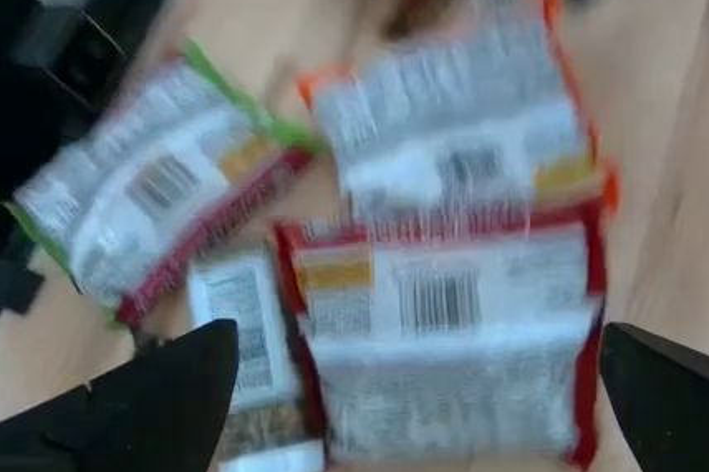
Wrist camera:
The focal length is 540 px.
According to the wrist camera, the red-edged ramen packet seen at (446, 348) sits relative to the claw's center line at two inches down.
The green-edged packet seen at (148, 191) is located eight inches from the end effector's fingertips.
